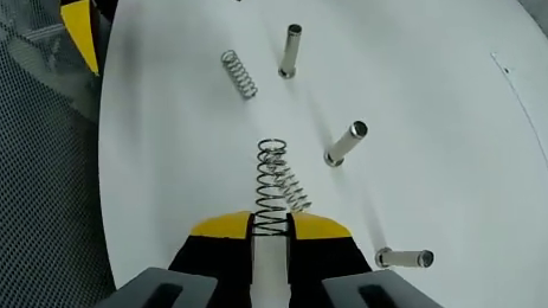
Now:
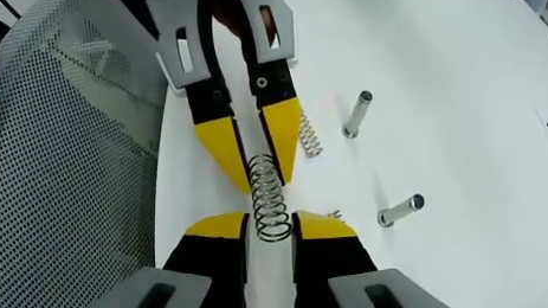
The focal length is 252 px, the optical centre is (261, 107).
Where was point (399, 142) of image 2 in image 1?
[341, 80]
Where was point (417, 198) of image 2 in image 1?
[358, 125]
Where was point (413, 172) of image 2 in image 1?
[360, 109]
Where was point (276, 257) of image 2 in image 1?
[219, 205]
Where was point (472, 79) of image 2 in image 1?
[420, 23]
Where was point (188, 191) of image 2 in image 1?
[128, 146]
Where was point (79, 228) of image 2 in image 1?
[28, 197]
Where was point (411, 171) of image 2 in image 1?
[357, 108]
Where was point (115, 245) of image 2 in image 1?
[65, 214]
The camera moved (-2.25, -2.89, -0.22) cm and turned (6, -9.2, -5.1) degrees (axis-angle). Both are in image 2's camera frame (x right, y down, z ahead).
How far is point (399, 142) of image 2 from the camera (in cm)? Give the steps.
Same point in image 1: (341, 80)
Lens distortion: too large to triangulate
Depth by eye ~ 22.8 cm
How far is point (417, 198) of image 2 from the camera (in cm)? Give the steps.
Same point in image 1: (358, 125)
Lens distortion: too large to triangulate
Depth by eye ~ 13.8 cm
